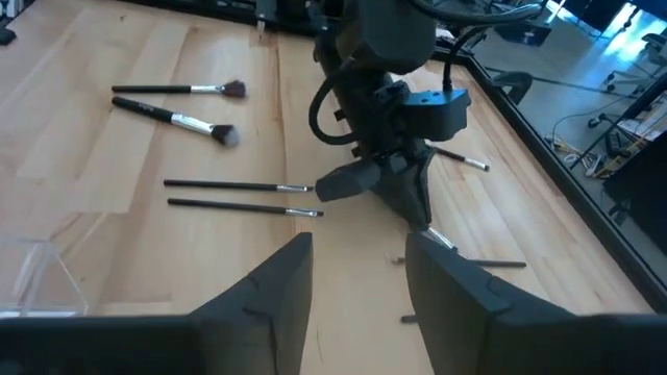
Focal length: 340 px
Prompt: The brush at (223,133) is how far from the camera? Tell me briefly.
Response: 36.1 cm, roughly.

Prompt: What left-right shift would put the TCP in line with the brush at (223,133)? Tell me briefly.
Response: Roughly 12.6 cm to the left for the brush at (223,133).

